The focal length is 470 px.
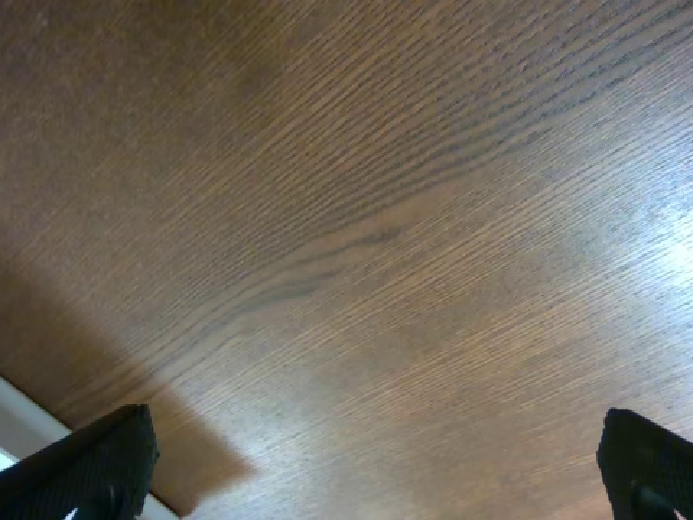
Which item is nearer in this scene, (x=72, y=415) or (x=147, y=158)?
(x=147, y=158)

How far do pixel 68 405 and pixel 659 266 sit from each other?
344 mm

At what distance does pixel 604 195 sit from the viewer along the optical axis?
194mm

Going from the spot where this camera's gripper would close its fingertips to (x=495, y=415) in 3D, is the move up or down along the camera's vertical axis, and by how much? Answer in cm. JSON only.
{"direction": "down", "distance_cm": 5.4}

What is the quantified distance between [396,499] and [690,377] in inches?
7.56

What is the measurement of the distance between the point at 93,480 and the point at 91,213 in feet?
0.600

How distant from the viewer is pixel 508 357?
0.242m

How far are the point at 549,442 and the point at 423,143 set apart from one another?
19.4 centimetres

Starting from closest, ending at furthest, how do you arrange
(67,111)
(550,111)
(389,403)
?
1. (550,111)
2. (67,111)
3. (389,403)

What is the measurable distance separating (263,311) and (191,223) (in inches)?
2.26

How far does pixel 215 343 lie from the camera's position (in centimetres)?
26.2

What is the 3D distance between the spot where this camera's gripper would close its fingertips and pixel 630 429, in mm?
48

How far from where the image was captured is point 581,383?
24.5 centimetres

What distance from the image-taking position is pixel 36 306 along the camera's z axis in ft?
0.872

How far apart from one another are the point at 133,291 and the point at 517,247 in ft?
0.642

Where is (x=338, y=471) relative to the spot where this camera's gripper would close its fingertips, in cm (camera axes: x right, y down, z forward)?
(-1.0, 10.2, 20.8)

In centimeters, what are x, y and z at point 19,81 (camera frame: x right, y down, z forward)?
(-13.8, -7.6, 20.4)

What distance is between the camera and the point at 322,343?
253 mm

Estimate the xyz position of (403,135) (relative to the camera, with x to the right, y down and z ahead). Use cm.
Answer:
(2.4, -5.2, 19.4)

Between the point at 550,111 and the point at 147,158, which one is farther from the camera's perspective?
the point at 147,158

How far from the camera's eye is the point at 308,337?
0.252 m

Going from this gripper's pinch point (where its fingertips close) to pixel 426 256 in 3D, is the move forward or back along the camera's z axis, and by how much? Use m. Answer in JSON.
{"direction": "forward", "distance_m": 0.124}

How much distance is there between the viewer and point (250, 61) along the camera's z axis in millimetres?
188

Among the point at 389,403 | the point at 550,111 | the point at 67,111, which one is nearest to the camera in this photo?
the point at 550,111

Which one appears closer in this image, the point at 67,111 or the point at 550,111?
the point at 550,111

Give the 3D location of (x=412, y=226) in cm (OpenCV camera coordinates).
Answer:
(3.0, -1.6, 21.3)

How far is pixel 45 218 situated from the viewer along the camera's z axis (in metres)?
0.237
